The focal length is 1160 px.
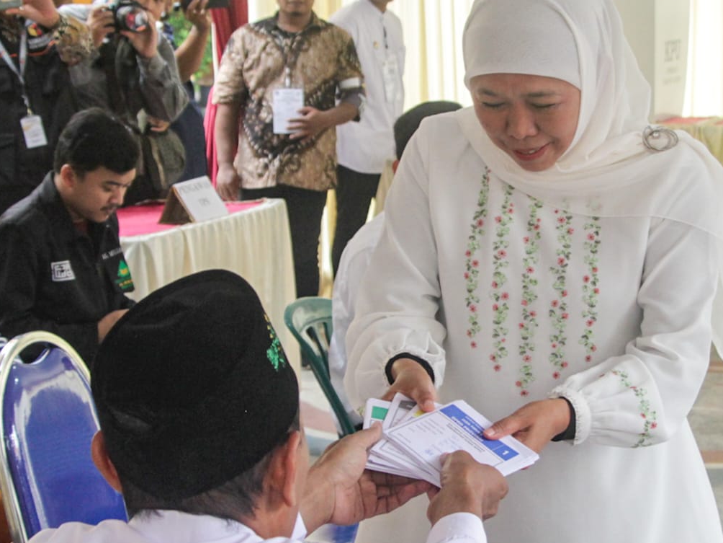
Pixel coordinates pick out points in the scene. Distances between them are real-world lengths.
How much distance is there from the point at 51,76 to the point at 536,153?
2.98 metres

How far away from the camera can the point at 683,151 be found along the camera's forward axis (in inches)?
69.6

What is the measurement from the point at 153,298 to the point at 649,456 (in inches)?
39.7

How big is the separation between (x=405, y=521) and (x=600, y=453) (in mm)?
338

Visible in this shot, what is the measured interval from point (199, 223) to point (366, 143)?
6.28 feet

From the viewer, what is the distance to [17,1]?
13.2ft

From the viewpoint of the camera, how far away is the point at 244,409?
1072 mm

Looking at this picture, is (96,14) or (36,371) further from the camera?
(96,14)

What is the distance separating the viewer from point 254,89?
219 inches

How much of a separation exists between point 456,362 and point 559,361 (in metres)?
0.17

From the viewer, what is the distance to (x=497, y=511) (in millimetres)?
1764

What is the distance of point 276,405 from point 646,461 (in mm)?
899

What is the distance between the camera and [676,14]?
6513 mm

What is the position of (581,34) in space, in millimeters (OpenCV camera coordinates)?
(312, -335, 1659)

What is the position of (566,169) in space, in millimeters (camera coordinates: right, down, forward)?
(310, -154, 1764)

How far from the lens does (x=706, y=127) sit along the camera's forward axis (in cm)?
641

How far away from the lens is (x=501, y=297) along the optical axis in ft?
5.91

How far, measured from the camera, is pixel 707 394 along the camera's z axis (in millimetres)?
4985

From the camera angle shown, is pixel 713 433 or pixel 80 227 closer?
pixel 80 227

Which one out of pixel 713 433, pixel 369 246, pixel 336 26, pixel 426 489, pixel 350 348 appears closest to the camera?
pixel 426 489

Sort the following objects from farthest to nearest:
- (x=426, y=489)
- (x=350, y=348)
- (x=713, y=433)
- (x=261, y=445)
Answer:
1. (x=713, y=433)
2. (x=350, y=348)
3. (x=426, y=489)
4. (x=261, y=445)

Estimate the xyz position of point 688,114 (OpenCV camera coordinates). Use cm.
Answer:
(236, -113, 844)

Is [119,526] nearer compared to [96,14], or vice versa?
[119,526]
